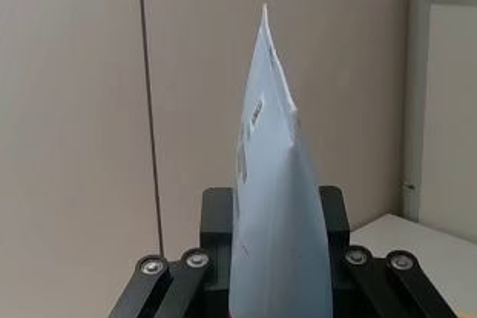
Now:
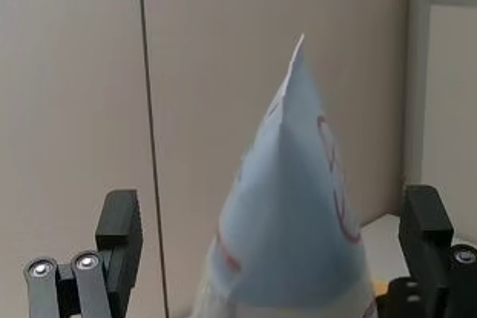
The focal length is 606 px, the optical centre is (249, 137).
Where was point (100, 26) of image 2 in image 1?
[100, 26]
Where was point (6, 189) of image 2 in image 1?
[6, 189]
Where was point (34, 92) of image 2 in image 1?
[34, 92]
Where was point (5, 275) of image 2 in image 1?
[5, 275]
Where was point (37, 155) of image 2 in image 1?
[37, 155]
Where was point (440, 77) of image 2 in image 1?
[441, 77]
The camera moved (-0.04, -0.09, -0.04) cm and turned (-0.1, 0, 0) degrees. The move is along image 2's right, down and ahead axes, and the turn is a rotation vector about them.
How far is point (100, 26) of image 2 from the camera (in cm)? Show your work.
Same point in image 1: (100, 26)
Lens distortion: small
Without the rotation = (100, 26) rotated by (0.1, 0, 0) degrees = (100, 25)
Shift in y = 25 - 26 = -1 px, too small to triangulate
Estimated depth ≈ 55.1 cm
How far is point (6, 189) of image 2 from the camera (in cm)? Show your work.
Same point in image 1: (6, 189)
Lens distortion: small
Without the rotation = (6, 189) rotated by (0.1, 0, 0) degrees = (6, 188)
Shift in y = 188 - 189 = -1 px, too small to triangulate
Estimated depth ≈ 52.9 cm
